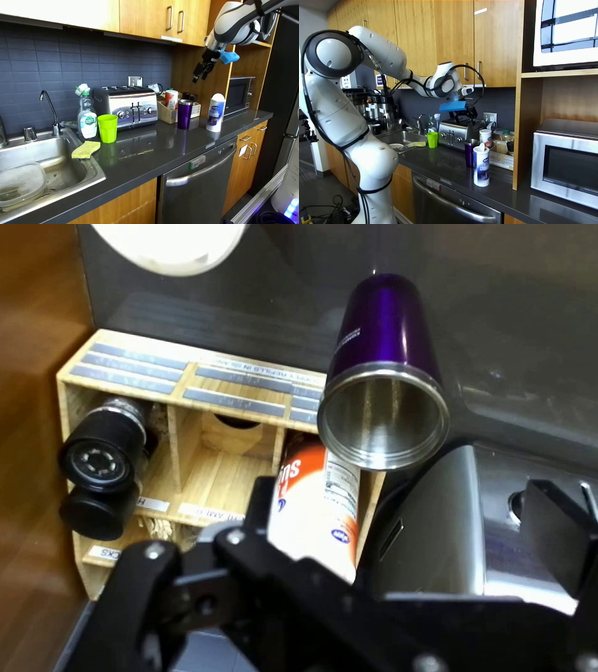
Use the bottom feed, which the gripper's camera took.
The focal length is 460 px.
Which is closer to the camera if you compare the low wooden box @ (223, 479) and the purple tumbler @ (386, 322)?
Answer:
purple tumbler
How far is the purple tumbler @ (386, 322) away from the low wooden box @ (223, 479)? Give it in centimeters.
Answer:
26.8
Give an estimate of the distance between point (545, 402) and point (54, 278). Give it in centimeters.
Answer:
45.8
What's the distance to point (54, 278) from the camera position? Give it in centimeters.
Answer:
38.6
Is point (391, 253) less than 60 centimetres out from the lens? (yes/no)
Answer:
yes
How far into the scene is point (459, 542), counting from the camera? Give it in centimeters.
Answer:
38.9
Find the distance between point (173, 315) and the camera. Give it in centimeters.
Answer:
44.8
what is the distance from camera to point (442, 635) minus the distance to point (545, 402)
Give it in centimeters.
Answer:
-35.9
